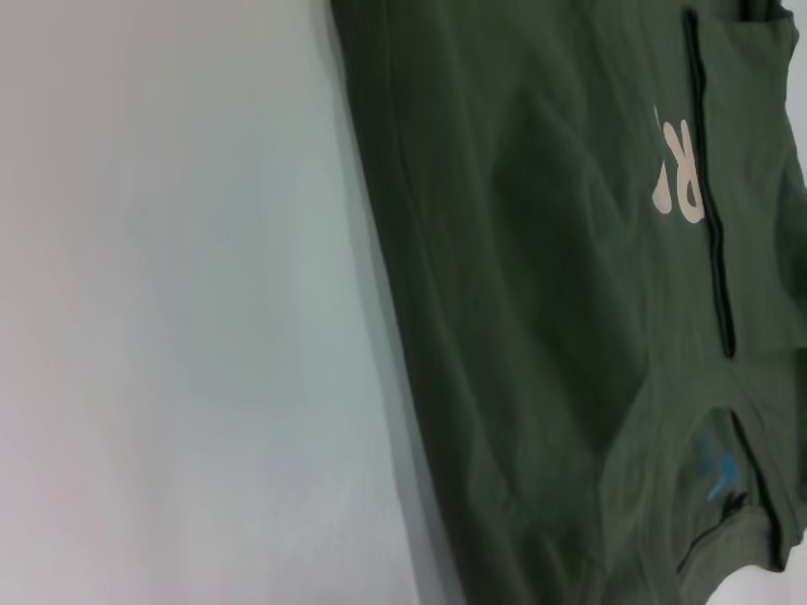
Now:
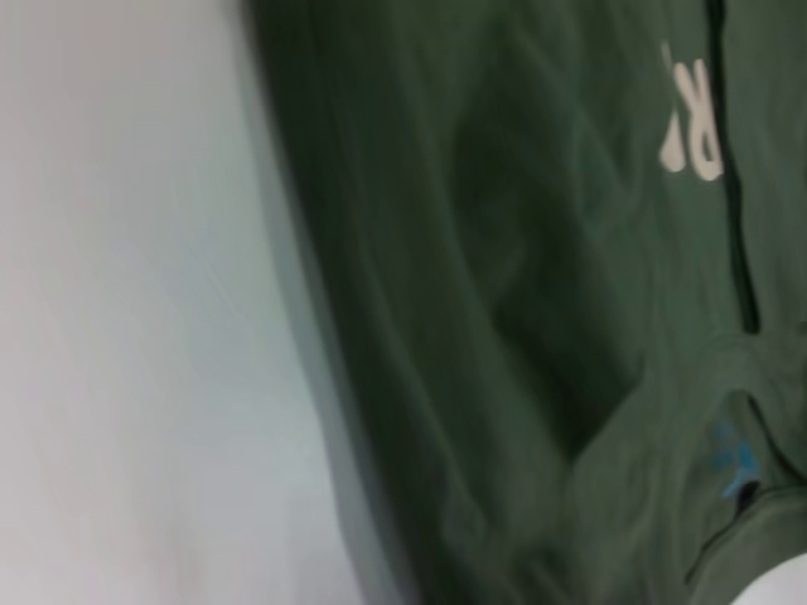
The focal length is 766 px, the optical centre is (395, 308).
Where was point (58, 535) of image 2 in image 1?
[210, 448]
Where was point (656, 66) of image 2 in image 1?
[647, 123]
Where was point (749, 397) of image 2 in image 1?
[733, 415]
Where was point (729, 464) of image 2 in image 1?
[713, 472]
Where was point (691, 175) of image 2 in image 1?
[678, 217]
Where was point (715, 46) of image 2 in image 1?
[698, 109]
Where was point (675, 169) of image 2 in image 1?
[664, 211]
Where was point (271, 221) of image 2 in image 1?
[354, 228]
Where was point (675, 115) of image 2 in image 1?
[664, 165]
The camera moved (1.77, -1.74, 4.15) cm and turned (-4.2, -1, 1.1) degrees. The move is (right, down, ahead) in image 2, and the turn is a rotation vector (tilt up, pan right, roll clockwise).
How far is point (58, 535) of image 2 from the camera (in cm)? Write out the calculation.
In image 1: (210, 448)
Lens distortion: small
Without the rotation = (210, 448) rotated by (4.2, 1, -1.1) degrees = (228, 394)
Disparity in x = 228 - 58 = 170 px
Pixels from centre = 228 - 395 = -167 px
Depth = (focal length * move right - pixels from centre * move ahead) / disparity = (766 * 1.77 - (-167) * 4.15) / 170 = (1355.82 - (-693.05)) / 170 = 2048.87 / 170 = 12.1 cm
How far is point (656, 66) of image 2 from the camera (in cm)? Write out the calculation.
In image 1: (647, 123)
Lens distortion: small
Without the rotation = (647, 123) rotated by (4.2, 1, -1.1) degrees = (663, 56)
Disparity in y = 56 - 66 = -10 px
Pixels from centre = 56 - 308 = -252 px
Depth = (focal length * move down - pixels from centre * move ahead) / disparity = (766 * (-1.74) - (-252) * 4.15) / (-10) = (-1332.84 - (-1045.8)) / (-10) = -287.04 / (-10) = 28.7 cm
